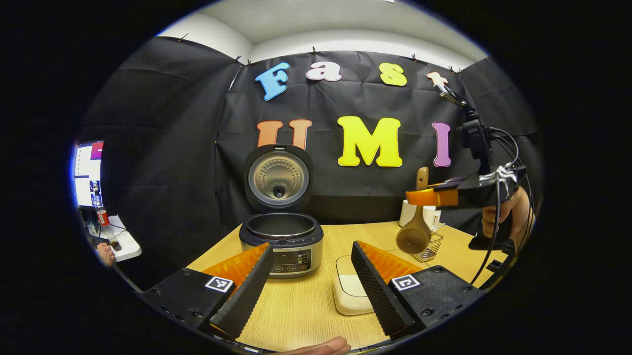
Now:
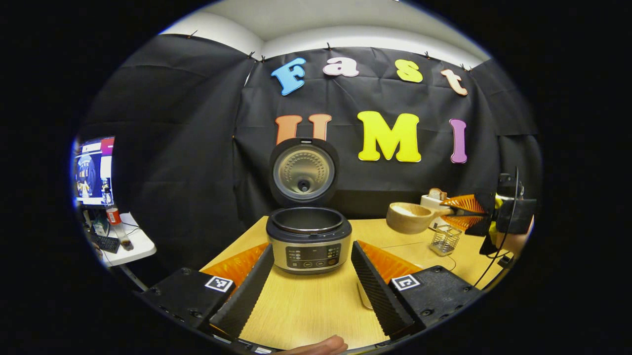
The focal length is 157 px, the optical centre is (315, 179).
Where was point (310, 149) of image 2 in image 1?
[284, 156]
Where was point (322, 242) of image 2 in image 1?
[294, 248]
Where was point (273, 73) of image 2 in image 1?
[257, 78]
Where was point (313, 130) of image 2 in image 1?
[293, 136]
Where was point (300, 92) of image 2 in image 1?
[282, 97]
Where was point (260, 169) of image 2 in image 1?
[241, 174]
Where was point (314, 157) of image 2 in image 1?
[288, 163]
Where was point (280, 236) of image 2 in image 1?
[252, 241]
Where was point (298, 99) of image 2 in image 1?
[280, 105]
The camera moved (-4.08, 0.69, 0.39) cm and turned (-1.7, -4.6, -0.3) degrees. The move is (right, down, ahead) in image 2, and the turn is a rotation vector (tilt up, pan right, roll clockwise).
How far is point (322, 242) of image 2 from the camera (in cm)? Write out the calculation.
Same point in image 1: (294, 248)
Lens distortion: too large to triangulate
Depth by eye ≈ 29.5 cm
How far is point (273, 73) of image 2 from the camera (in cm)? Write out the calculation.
Same point in image 1: (257, 78)
Lens distortion: too large to triangulate
Depth by eye ≈ 82.0 cm
